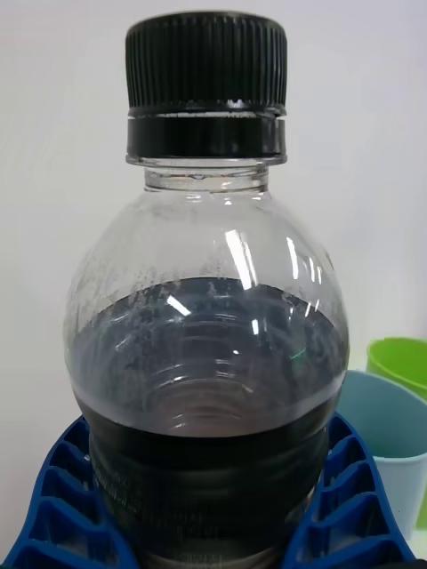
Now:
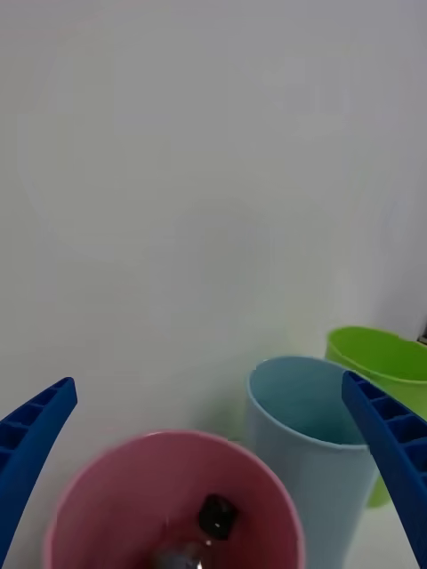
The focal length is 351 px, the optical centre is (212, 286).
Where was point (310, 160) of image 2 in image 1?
[339, 173]
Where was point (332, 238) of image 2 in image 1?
[367, 248]
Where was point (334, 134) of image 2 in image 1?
[361, 146]
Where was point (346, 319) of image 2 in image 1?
[389, 329]
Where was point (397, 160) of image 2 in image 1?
out of view
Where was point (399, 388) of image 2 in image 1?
out of view
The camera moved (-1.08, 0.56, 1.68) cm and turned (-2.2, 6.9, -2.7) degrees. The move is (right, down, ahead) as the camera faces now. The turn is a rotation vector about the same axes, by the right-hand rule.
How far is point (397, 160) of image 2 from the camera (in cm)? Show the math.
Same point in image 1: out of view, so can't triangulate
Estimated depth ~ 62.8 cm
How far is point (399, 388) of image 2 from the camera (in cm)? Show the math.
Same point in image 1: out of view, so can't triangulate
Estimated depth ~ 44.2 cm
